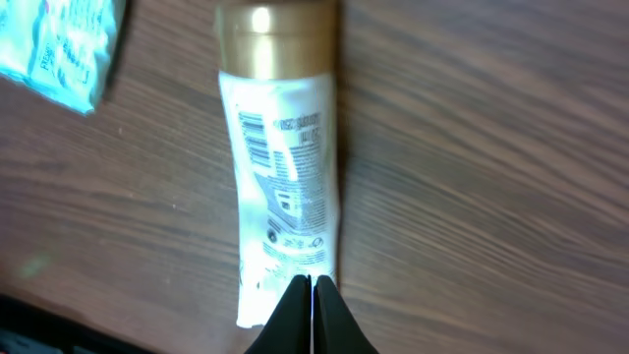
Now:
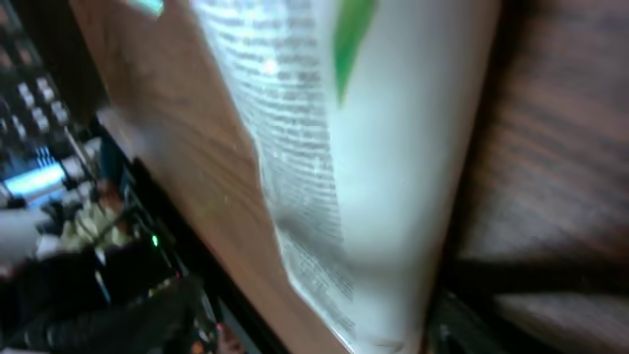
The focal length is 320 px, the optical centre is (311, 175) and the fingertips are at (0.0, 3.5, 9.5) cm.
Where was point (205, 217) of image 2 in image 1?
[47, 270]
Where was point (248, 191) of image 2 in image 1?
[146, 227]
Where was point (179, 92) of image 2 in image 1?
[50, 158]
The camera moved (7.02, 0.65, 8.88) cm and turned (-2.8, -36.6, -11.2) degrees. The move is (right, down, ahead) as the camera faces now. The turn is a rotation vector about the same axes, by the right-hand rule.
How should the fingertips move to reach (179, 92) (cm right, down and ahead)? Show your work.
Same point in image 1: (50, 158)
Lens distortion: small
With the camera's turn undone = (50, 158) rotated by (2.8, 36.6, 11.2) degrees = (302, 126)
Shift in x = 302 − 179 = 123 px
Pixels from centre = 302 − 311 = -9 px
Depth = (focal length × move right − pixels from centre × move ahead) / shift = (320 × 7.02 − (-9) × 8.88) / 123 = (2246.4 − (-79.92)) / 123 = 2326.32 / 123 = 18.9 cm
Right of the camera = (x − centre x) × depth / focal length = (179 − 311) × 18.9 / 320 = -7.8 cm
Down from the camera = (y − centre y) × depth / focal length = (92 − 175) × 18.9 / 320 = -4.9 cm
Offset = (right, down, depth) − fingertips = (-7.8, -4.9, 18.9) − (0.0, 3.5, 9.5) = (-7.8, -8.4, 9.4) cm
Between the fingers? no
